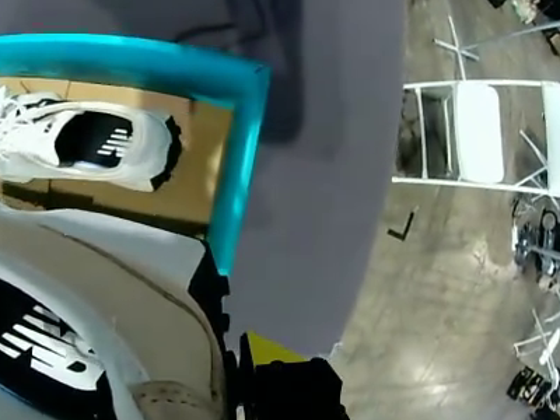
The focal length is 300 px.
What's the range from the camera to the spot at pixel <353, 167>? Answer in centimetres.
Answer: 39.9 cm
What's the camera's distance to the spot at pixel <279, 79>? Answer in centimetres.
Answer: 35.3 cm
closer to camera: the spot at pixel <382, 58> or the spot at pixel <179, 132>?
Answer: The spot at pixel <179, 132>
Checking: how far is the spot at pixel <279, 79> from the spot at pixel <416, 17>? Answer in centimetres.
Answer: 154.4 cm
